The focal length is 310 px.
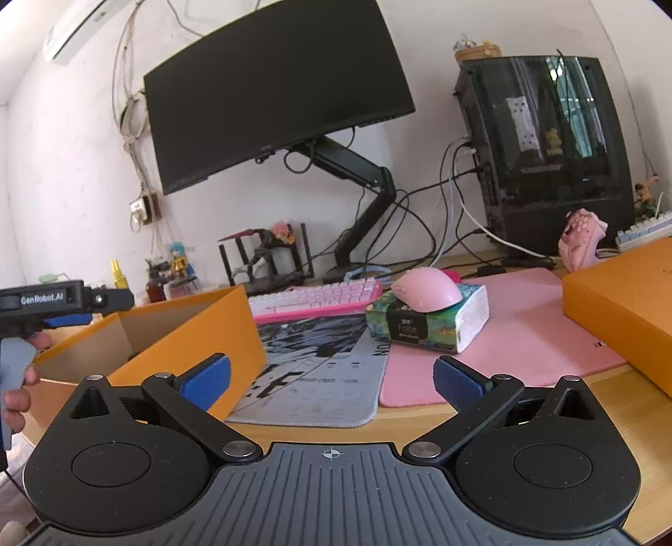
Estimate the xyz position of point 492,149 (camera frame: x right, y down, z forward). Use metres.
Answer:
(0.320, -0.259, 0.528)

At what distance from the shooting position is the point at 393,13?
61.4cm

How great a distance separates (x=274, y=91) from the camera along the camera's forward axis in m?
0.54

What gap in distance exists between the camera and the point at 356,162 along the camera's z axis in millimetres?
701

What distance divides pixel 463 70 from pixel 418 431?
0.64 m

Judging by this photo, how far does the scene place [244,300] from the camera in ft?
1.27

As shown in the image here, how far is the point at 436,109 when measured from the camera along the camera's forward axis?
2.214 feet

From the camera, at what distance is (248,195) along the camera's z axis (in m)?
0.88

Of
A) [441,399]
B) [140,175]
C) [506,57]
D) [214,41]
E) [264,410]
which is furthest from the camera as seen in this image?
[140,175]

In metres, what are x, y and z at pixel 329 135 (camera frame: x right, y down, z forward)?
(-0.004, -0.372, 0.752)

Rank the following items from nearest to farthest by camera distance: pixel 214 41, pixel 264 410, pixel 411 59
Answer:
1. pixel 264 410
2. pixel 214 41
3. pixel 411 59

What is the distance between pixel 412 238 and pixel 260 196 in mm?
439

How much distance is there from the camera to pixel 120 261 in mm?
1119

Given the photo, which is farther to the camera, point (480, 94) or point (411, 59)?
point (411, 59)

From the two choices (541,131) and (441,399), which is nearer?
(441,399)

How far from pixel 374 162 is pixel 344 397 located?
2.031 ft

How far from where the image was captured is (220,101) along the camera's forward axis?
56.3 centimetres

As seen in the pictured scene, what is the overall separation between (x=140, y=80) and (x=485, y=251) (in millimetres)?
1320

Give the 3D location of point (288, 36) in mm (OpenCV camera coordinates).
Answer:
(-87, -491, 491)

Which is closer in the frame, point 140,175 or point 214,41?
point 214,41

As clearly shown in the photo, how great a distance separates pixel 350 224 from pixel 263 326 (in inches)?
14.99

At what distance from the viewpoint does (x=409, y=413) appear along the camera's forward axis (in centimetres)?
25.9

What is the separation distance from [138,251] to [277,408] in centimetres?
106.3
